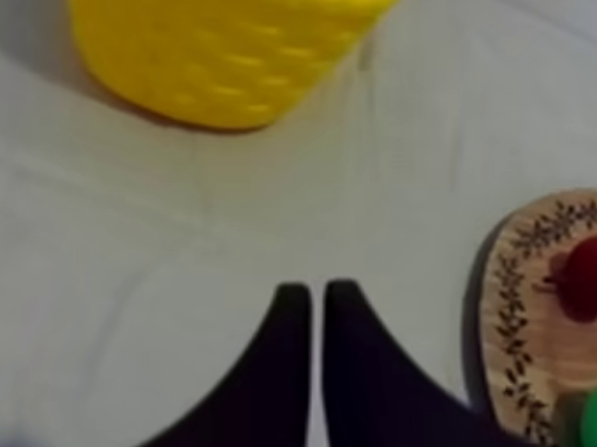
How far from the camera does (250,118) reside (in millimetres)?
411

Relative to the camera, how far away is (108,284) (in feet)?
1.06

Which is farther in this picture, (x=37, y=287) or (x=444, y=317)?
(x=444, y=317)

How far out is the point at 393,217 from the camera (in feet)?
1.36

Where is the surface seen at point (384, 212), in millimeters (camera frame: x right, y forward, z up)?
(53, 417, 7)

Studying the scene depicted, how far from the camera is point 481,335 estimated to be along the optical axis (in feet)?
1.19

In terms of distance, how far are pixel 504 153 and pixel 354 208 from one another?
0.15 m

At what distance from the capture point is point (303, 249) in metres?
0.38

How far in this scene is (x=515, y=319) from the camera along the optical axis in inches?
14.89

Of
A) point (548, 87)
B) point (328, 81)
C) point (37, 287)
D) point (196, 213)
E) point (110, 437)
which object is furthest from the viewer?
point (548, 87)

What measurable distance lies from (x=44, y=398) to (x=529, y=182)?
0.36 meters

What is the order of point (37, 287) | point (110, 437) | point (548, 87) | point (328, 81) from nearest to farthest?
point (110, 437)
point (37, 287)
point (328, 81)
point (548, 87)

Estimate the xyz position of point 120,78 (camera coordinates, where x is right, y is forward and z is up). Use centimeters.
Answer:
(-10.4, 38.2, 8.4)

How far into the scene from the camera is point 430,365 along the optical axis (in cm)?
34.9

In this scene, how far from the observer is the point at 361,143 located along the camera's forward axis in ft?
1.49

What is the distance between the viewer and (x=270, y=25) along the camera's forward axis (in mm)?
341

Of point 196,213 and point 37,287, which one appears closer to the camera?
point 37,287

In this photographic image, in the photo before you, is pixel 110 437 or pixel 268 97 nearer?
pixel 110 437

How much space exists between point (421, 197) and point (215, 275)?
0.508 feet

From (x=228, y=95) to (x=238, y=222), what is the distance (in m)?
0.07

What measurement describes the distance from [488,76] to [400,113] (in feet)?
0.39

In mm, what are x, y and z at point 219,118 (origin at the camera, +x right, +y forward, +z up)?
(-47, 401, 62)

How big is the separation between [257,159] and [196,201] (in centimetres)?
5.5
